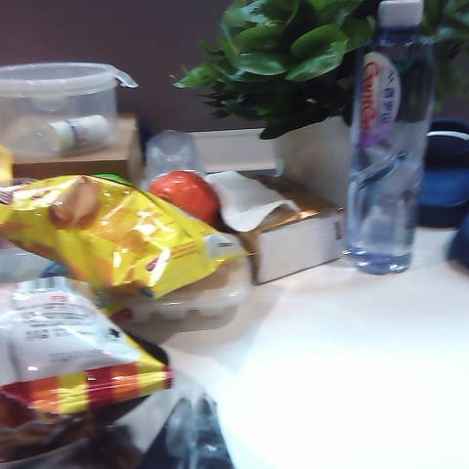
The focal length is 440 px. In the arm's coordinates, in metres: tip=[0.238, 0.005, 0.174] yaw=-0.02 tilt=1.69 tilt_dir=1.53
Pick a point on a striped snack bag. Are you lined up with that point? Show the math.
Striped snack bag: pixel (30, 366)
Where the gripper would land if lowered straight down: below the image
Error right in the image ≈ -0.086 m
Error up in the image ≈ 0.077 m
Image right, in the arm's axes = (cos(yaw), sin(yaw)) = (cos(-0.02), sin(-0.02)) = (1.000, -0.020)
Image up, in the arm's axes = (-sin(yaw), cos(yaw)) = (0.020, 1.000)
Move = error right × image right + error up × image up = -0.086 × (1.000, -0.020) + 0.077 × (0.020, 1.000) = (-0.084, 0.079) m
Target = tip + move = (0.238, 0.005) + (-0.084, 0.079) = (0.154, 0.084) m
Length of the move = √((-0.084)² + 0.079²) = 0.115 m
Lined up (within 0.02 m)? 0.115 ≥ 0.02, so no
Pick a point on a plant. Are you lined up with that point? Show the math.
Plant: pixel (294, 49)
Where the gripper would land if lowered straight down: below the image
Error right in the image ≈ 0.060 m
Error up in the image ≈ 0.318 m
Image right, in the arm's axes = (cos(yaw), sin(yaw)) = (cos(-0.02), sin(-0.02)) = (1.000, -0.020)
Image up, in the arm's axes = (-sin(yaw), cos(yaw)) = (0.020, 1.000)
Move = error right × image right + error up × image up = 0.060 × (1.000, -0.020) + 0.318 × (0.020, 1.000) = (0.066, 0.317) m
Target = tip + move = (0.238, 0.005) + (0.066, 0.317) = (0.304, 0.322) m
Length of the move = √(0.066² + 0.317²) = 0.324 m
Lined up (within 0.02 m)? 0.324 ≥ 0.02, so no
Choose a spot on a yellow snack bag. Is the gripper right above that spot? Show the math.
Yellow snack bag: pixel (109, 230)
Where the gripper would land if lowered straight down: below the image
Error right in the image ≈ -0.092 m
Error up in the image ≈ 0.225 m
Image right, in the arm's axes = (cos(yaw), sin(yaw)) = (cos(-0.02), sin(-0.02)) = (1.000, -0.020)
Image up, in the arm's axes = (-sin(yaw), cos(yaw)) = (0.020, 1.000)
Move = error right × image right + error up × image up = -0.092 × (1.000, -0.020) + 0.225 × (0.020, 1.000) = (-0.087, 0.227) m
Target = tip + move = (0.238, 0.005) + (-0.087, 0.227) = (0.151, 0.232) m
Length of the move = √((-0.087)² + 0.227²) = 0.243 m
Lined up (within 0.02 m)? 0.243 ≥ 0.02, so no
